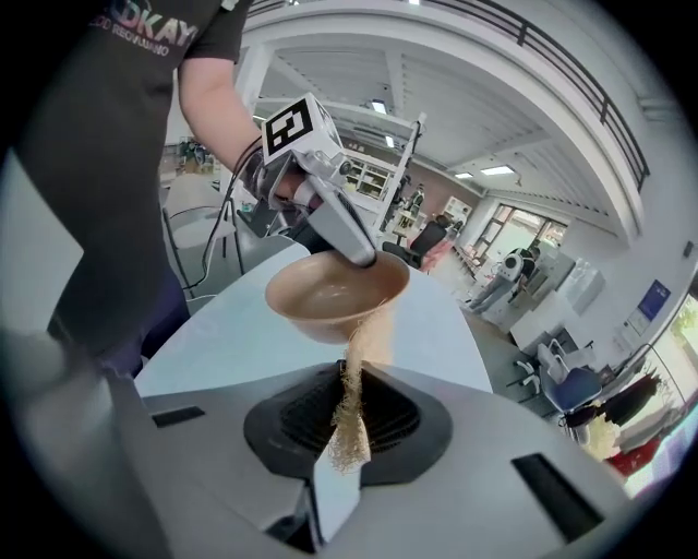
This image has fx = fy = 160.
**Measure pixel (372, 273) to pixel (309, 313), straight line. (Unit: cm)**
7.1cm

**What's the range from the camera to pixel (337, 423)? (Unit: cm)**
7.2cm

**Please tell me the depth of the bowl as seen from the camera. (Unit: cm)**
16.9cm

